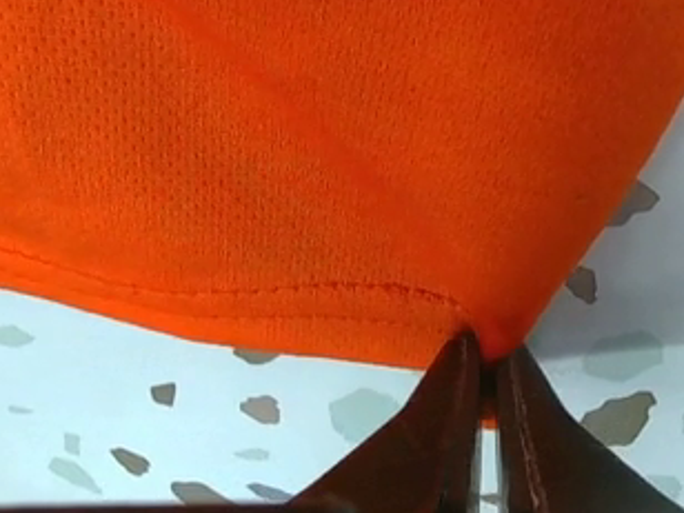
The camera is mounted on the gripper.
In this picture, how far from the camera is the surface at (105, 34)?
12 centimetres.
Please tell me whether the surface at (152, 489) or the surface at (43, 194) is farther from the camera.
The surface at (152, 489).
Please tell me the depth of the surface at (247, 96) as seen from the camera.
12 centimetres.
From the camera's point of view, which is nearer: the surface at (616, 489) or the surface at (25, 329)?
The surface at (616, 489).
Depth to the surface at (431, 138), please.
12 centimetres.
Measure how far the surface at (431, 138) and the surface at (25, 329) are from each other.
10 centimetres.
